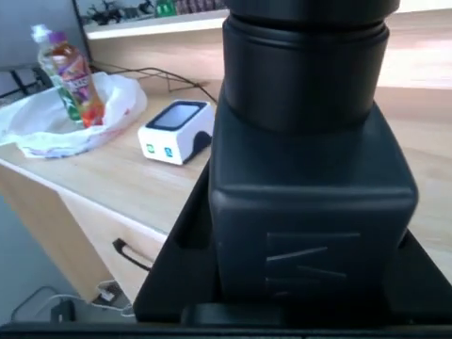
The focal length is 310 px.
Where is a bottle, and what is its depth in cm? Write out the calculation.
Position in the image: (70, 64)
Edge pixels: (63, 85), (89, 71)
Apparent size = sqrt((89 - 63)^2 + (85 - 71)^2) = 30 px
Real size ≈ 6.0 cm
Depth = focal length * real size / apparent size = 310 * 6.0 / 30 = 62.0 cm
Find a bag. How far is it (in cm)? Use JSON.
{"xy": [32, 123], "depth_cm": 74.8}
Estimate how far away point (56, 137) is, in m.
0.631
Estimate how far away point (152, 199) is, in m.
0.457
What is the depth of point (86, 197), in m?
0.499
